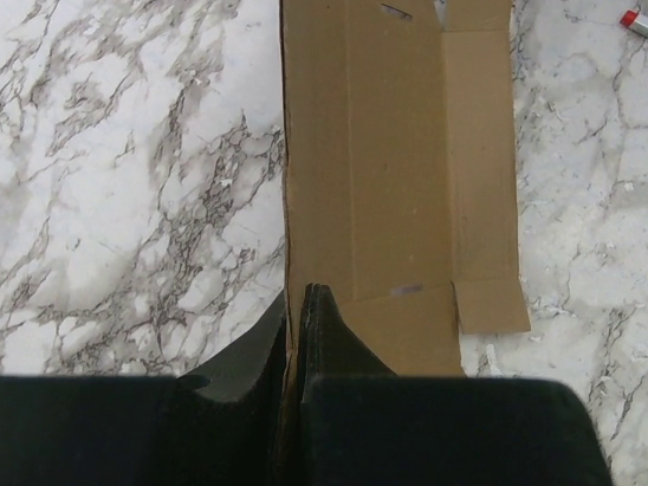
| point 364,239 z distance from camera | 0.26 m |
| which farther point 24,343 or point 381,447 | Point 24,343 |
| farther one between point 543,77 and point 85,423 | Point 543,77 |
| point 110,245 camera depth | 0.36 m |
